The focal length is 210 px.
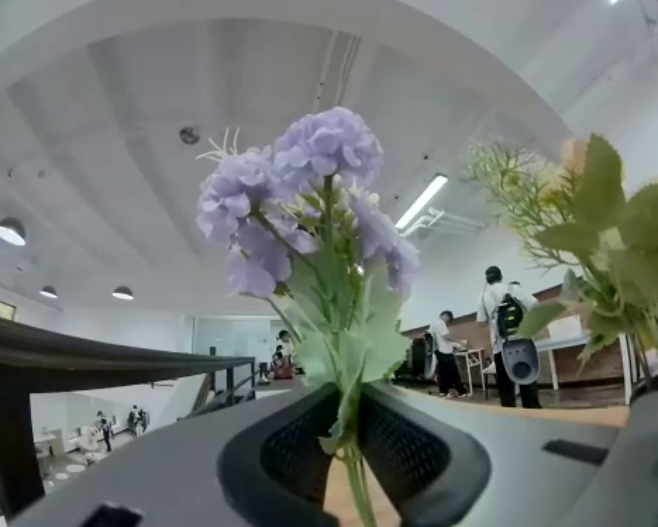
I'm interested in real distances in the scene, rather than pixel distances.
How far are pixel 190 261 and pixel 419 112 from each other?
5.886m

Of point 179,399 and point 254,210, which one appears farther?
point 179,399

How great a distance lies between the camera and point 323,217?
0.113 m

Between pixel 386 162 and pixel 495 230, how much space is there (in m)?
2.279

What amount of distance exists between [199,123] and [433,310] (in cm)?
528.4

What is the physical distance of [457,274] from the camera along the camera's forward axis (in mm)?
3885

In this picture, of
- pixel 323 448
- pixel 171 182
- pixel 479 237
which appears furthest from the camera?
pixel 479 237

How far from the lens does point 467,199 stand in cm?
342.7

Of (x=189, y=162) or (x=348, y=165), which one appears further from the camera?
(x=189, y=162)

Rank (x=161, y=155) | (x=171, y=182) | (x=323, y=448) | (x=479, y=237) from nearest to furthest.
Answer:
(x=323, y=448), (x=161, y=155), (x=171, y=182), (x=479, y=237)

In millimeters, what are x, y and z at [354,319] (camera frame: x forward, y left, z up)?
(107, -13, -29)

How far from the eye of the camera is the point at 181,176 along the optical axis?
279.8 cm

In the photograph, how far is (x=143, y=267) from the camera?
15.206 feet

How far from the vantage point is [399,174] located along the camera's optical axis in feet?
10.008

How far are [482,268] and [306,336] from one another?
14.058 ft

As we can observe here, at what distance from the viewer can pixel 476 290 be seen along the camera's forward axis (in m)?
3.417

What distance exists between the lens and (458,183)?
3119 millimetres

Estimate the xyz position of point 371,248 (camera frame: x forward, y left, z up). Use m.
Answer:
(0.111, -0.022, 0.008)

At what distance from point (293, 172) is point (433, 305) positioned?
5000 mm

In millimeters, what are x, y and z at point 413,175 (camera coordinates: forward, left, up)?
(3054, -1291, 1385)

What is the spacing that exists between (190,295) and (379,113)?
5.575 meters

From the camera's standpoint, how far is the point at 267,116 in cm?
217.9
